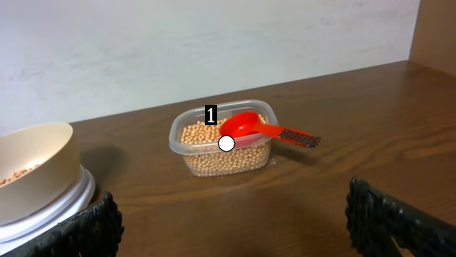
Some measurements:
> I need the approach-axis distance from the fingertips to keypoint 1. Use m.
0.19
